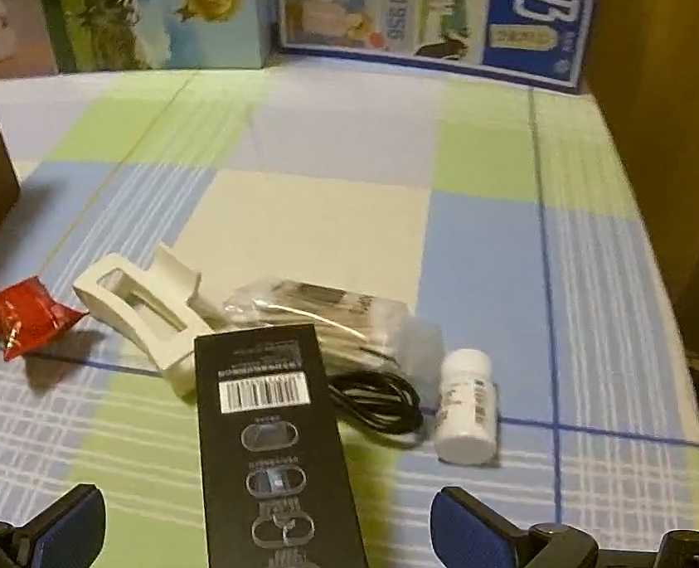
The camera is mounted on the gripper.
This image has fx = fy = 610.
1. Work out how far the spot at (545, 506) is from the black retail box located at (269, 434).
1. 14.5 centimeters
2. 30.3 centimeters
1
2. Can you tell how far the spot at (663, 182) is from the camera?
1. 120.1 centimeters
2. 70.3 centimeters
2
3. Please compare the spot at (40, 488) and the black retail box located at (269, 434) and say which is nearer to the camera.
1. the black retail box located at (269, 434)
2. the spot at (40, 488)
1
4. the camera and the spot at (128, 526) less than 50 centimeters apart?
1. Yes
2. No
1
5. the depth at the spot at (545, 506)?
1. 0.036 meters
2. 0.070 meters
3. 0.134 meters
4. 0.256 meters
4
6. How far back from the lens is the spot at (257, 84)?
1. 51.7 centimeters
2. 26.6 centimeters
1
